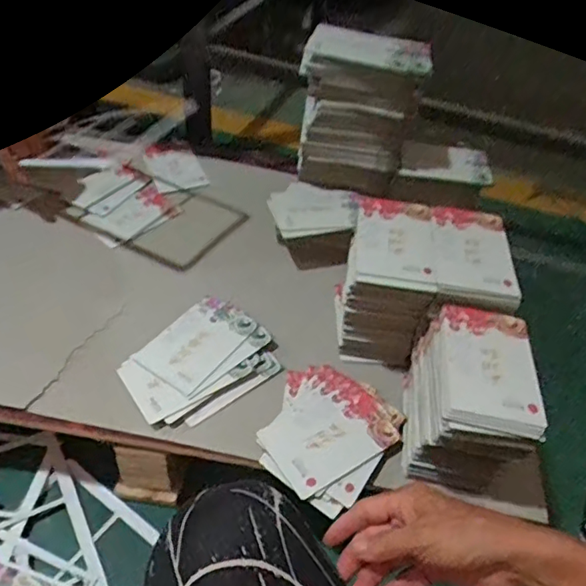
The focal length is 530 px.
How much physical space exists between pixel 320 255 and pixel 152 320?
25.2 cm

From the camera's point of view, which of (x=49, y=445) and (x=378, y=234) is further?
(x=49, y=445)

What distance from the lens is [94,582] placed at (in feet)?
1.955

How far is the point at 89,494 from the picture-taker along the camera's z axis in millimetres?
670

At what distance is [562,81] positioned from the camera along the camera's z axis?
61.7cm

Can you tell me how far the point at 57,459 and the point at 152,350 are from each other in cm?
20.6

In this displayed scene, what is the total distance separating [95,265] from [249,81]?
0.830 metres

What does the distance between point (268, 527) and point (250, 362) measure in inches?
12.14

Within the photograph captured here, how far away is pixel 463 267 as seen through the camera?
57.5 centimetres

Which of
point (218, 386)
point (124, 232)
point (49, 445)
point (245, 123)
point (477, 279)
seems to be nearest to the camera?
point (477, 279)

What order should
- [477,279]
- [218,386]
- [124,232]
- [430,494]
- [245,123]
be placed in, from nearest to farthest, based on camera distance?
1. [430,494]
2. [477,279]
3. [218,386]
4. [124,232]
5. [245,123]

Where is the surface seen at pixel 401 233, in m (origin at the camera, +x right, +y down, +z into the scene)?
(0.126, -0.069, 0.618)

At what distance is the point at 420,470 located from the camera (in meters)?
0.563

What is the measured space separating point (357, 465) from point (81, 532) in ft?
1.135

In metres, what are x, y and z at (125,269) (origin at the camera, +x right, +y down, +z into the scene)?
(-0.235, -0.033, 0.748)

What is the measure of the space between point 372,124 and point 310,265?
0.215 metres

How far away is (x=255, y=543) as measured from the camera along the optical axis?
1.088ft

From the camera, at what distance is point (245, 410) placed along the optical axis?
617mm

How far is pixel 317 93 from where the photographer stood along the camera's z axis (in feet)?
2.427

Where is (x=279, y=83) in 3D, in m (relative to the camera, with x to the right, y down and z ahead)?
(-0.034, -0.527, 1.335)

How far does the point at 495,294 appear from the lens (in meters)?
0.559

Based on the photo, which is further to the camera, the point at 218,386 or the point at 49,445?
the point at 49,445
